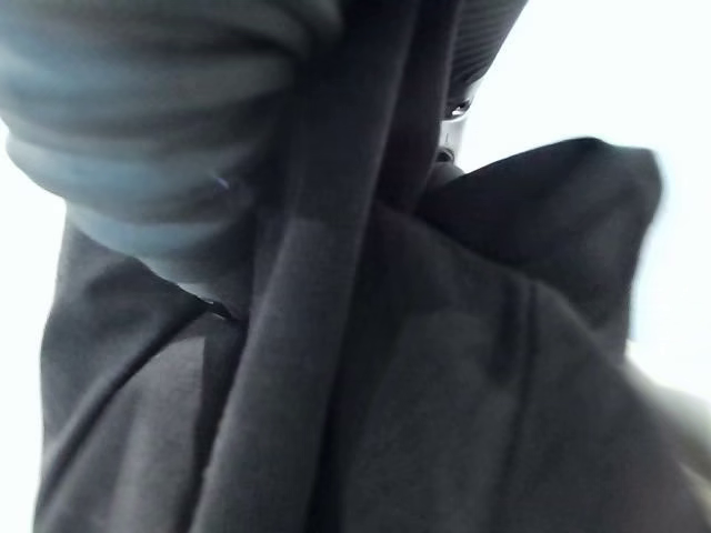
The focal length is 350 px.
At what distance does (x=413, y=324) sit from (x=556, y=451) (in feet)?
0.113

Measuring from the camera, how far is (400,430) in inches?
2.41

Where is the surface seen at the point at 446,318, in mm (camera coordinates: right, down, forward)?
(22, 7, 72)

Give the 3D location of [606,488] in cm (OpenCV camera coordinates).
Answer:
(4.8, 3.7, 6.3)

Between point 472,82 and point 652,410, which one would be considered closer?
point 652,410

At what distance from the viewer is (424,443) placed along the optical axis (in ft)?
0.201

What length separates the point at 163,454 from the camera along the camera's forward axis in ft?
0.221

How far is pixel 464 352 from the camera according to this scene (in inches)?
2.74

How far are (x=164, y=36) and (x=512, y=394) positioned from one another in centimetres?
7.9

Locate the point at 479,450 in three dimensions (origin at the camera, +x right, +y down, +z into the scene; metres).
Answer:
(0.025, 0.030, 0.063)

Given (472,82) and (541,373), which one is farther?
(472,82)

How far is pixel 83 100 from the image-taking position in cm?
4.6

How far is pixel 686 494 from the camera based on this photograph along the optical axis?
0.065 meters

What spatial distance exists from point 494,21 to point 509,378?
139 millimetres

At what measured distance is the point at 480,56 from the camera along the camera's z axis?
0.128 metres

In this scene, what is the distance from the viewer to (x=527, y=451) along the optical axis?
0.065 metres

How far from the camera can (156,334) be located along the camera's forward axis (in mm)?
78

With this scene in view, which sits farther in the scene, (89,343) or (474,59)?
(474,59)

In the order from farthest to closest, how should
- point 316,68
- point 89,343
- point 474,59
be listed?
point 474,59 → point 89,343 → point 316,68

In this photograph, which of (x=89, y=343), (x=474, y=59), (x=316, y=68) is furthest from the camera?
(x=474, y=59)
